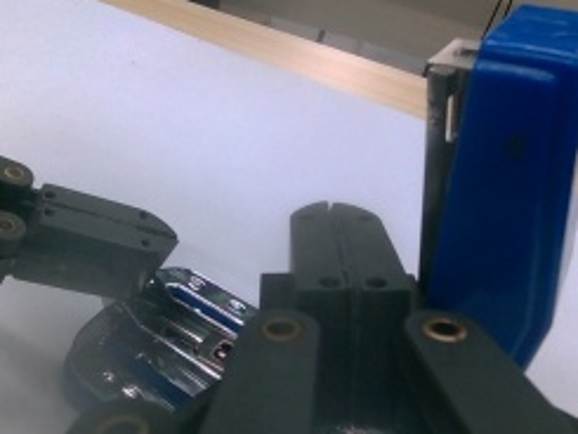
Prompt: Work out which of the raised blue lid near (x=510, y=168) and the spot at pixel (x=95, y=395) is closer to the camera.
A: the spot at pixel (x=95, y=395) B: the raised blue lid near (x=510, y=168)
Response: B: the raised blue lid near (x=510, y=168)

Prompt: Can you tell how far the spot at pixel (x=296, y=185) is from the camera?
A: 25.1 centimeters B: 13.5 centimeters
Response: A: 25.1 centimeters

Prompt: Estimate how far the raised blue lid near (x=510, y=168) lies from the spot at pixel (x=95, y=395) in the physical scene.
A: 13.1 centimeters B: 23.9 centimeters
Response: A: 13.1 centimeters

